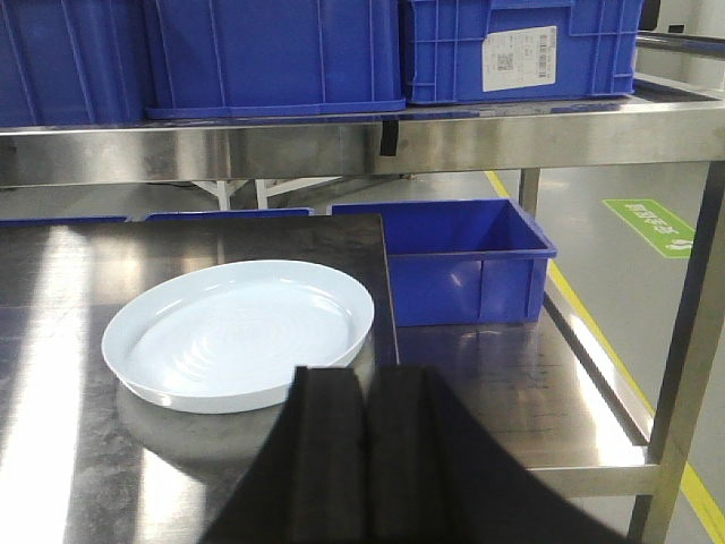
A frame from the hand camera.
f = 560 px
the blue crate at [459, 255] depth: 108.2 cm
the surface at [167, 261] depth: 53.2 cm
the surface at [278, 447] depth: 9.1 cm
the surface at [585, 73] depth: 76.0 cm
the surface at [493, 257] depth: 108.4 cm
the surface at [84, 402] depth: 34.1 cm
